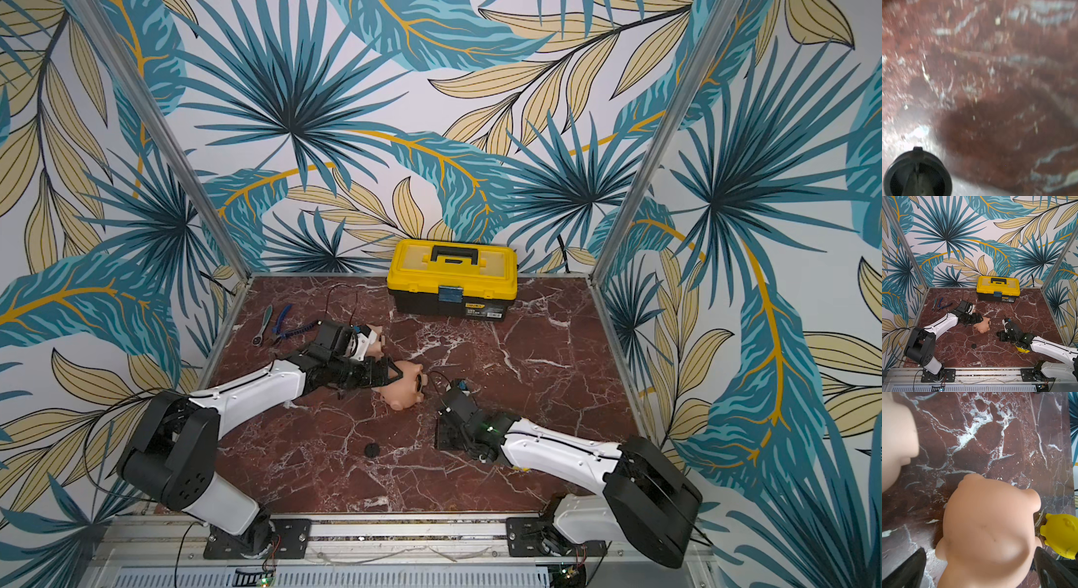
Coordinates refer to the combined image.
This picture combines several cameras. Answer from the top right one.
depth from camera for the spot at (909, 91)
Answer in a sentence. -> I'd estimate 130 mm.
How far does the camera sit from the spot at (982, 172)? Tell me briefly. -> Maybe 135 mm.
Give the 3D distance separating the black disc seen at (893, 181) and the spot at (982, 172). Tell me briefly. -> About 64 mm.
Between the spot at (1012, 184) and the black disc seen at (893, 181), which is at greater depth? Tell me briefly. -> The spot at (1012, 184), by depth.
Estimate depth: the spot at (1063, 23). Tell me briefly. -> About 125 mm.
